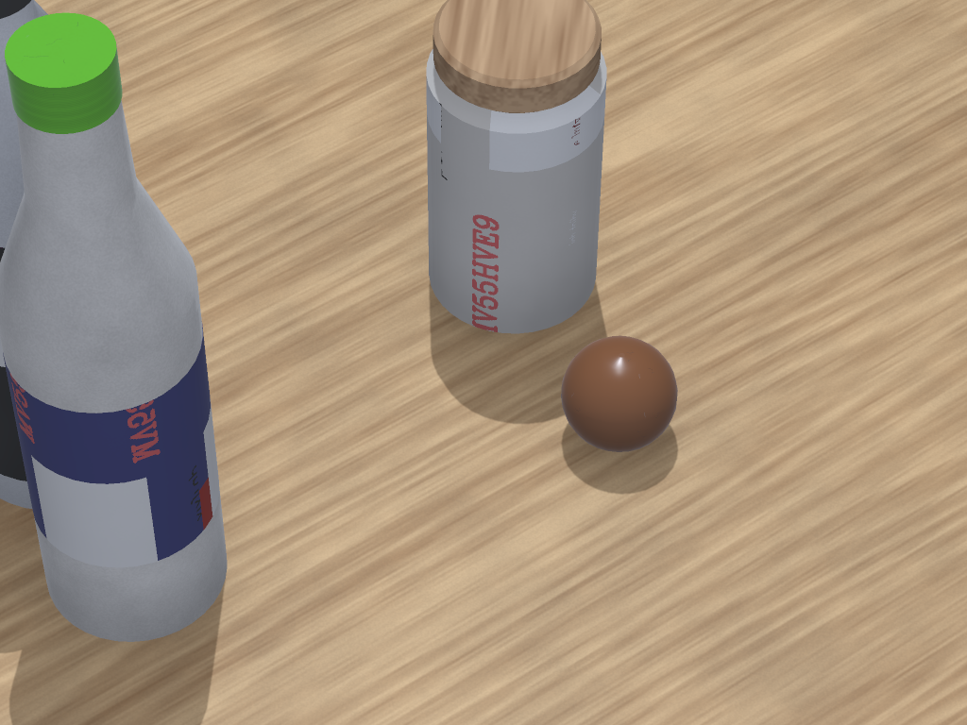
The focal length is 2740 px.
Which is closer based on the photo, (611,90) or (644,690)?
(644,690)

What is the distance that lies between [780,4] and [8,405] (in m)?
0.38

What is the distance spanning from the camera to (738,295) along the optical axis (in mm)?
996

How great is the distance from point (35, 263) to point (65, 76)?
69 millimetres

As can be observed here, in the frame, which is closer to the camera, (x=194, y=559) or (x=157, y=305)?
(x=157, y=305)

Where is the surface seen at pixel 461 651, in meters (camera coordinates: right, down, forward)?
(-0.007, 0.094, 0.891)

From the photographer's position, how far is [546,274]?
955 millimetres

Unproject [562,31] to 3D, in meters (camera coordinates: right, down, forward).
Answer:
(0.026, -0.109, 0.905)

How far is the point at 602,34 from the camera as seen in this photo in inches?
42.87

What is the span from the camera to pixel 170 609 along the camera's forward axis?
88.6 cm

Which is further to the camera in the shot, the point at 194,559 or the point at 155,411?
the point at 194,559

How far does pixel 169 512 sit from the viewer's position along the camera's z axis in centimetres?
85.1

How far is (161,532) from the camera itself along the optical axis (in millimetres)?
855

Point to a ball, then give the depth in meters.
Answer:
(619,394), 0.918 meters

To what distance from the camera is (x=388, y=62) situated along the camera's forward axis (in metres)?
1.08

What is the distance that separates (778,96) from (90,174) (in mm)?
386

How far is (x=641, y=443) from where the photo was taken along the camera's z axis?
93.0cm

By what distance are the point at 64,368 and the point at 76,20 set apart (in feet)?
0.35
